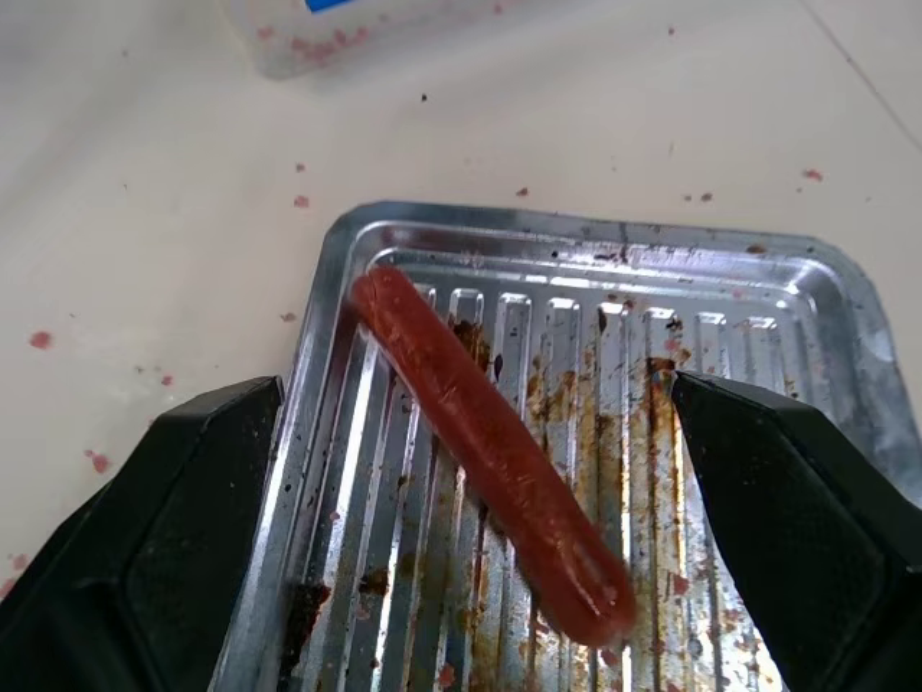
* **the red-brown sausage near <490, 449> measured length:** 10.0 cm
